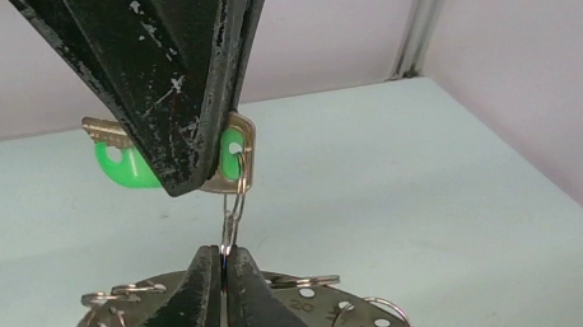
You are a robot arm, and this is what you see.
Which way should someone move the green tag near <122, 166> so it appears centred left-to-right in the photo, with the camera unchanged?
right
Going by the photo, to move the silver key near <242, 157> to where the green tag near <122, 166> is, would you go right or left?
left
